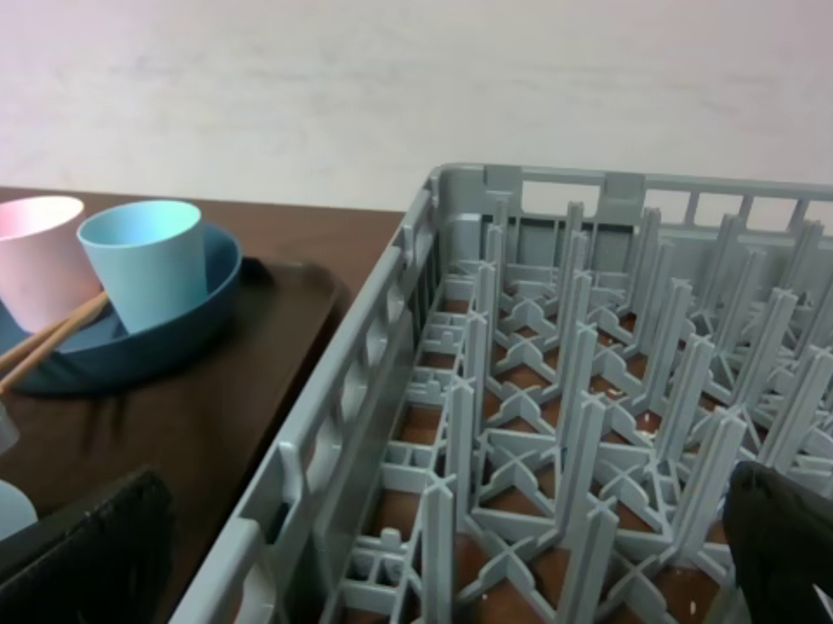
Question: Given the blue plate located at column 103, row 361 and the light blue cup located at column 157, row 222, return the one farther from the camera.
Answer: the light blue cup

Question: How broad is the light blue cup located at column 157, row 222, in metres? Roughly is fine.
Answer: 0.07 m

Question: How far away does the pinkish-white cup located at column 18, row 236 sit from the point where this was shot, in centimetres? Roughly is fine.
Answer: 35 cm

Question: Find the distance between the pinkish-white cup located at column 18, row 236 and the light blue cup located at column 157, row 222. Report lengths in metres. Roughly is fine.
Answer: 0.08 m

